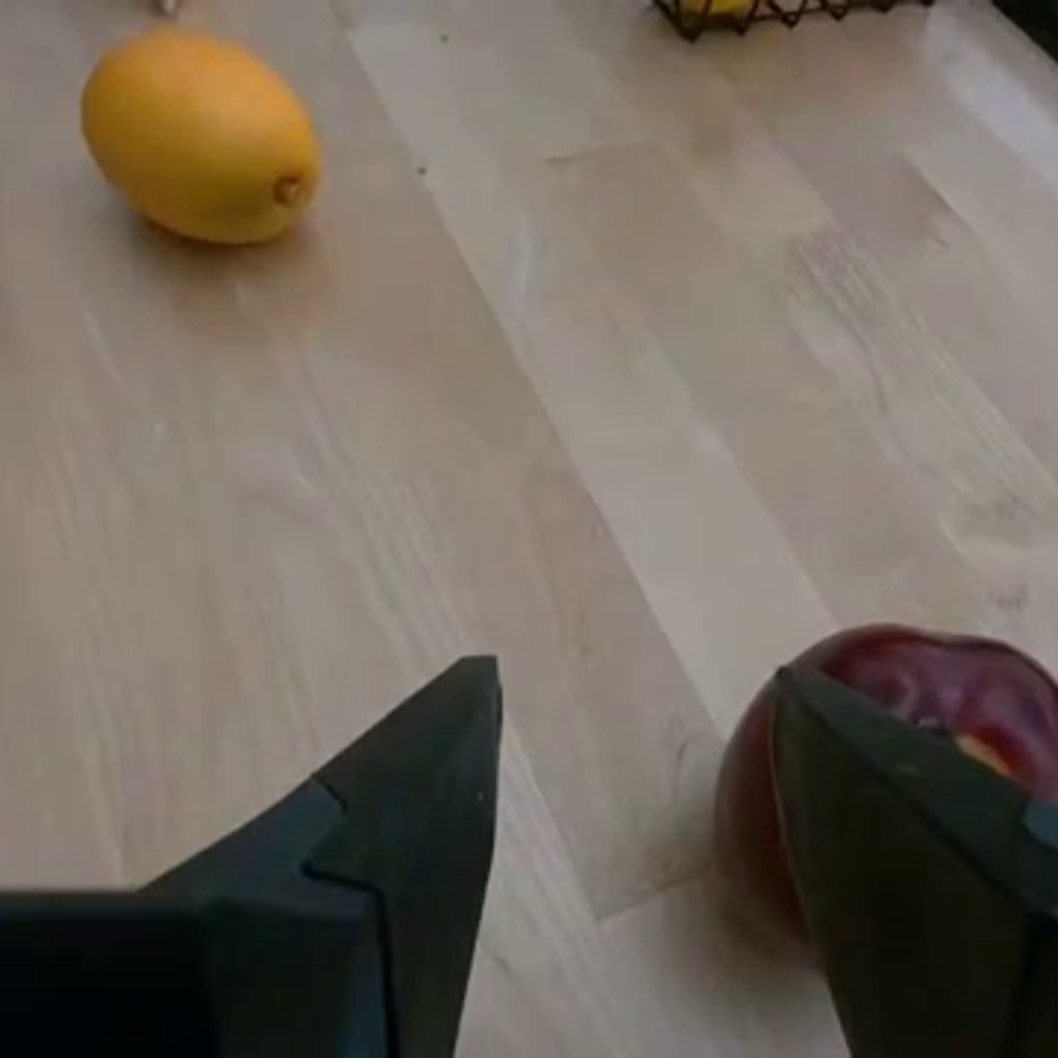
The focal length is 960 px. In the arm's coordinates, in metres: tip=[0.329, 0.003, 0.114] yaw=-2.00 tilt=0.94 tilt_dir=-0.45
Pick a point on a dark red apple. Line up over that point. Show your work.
Dark red apple: pixel (950, 680)
Going straight down, the gripper lands at: (582, 919)
Offset right in the picture ≈ 0.061 m
Offset up in the picture ≈ 0.027 m
Picture right, in the arm's axes = (cos(yaw), sin(yaw)) = (cos(-2.00), sin(-2.00)) = (-0.416, -0.909)
Picture up, in the arm's axes = (-sin(yaw), cos(yaw)) = (0.909, -0.416)
Move = offset right × picture right + offset up × picture up = 0.061 × (-0.416, -0.909) + 0.027 × (0.909, -0.416) = (-0.001, -0.067) m
Target = tip + move = (0.329, 0.003) + (-0.001, -0.067) = (0.328, -0.064) m
Length of the move = √((-0.001)² + (-0.067)²) = 0.067 m
Lined up before moving (within 0.02 m)? 0.067 ≥ 0.02, so no
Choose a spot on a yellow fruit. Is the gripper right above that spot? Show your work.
Yellow fruit: pixel (201, 133)
Going straight down, the gripper lands at: (582, 919)
Offset right in the picture ≈ -0.112 m
Offset up in the picture ≈ 0.201 m
Picture right, in the arm's axes = (cos(yaw), sin(yaw)) = (cos(-2.00), sin(-2.00)) = (-0.416, -0.909)
Picture up, in the arm's axes = (-sin(yaw), cos(yaw)) = (0.909, -0.416)
Move = offset right × picture right + offset up × picture up = -0.112 × (-0.416, -0.909) + 0.201 × (0.909, -0.416) = (0.229, 0.018) m
Target = tip + move = (0.329, 0.003) + (0.229, 0.018) = (0.558, 0.021) m
Length of the move = √(0.229² + 0.018²) = 0.230 m
Lined up (within 0.02 m)? 0.230 ≥ 0.02, so no
